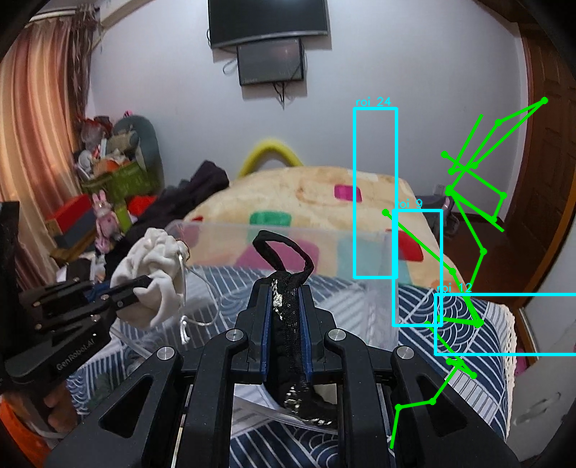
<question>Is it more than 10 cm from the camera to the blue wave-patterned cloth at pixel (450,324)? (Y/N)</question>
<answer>Y</answer>
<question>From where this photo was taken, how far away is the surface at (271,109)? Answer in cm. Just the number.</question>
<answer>124.9</answer>
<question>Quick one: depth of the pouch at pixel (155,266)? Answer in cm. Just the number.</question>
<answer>16.3</answer>
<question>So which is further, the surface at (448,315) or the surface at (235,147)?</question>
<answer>surface at (235,147)</answer>
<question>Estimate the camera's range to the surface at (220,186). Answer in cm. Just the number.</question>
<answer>77.4</answer>
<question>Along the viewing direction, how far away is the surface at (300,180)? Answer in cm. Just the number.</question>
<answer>70.9</answer>
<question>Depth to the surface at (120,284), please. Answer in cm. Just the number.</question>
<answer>13.7</answer>
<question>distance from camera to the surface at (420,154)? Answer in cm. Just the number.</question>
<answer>124.7</answer>
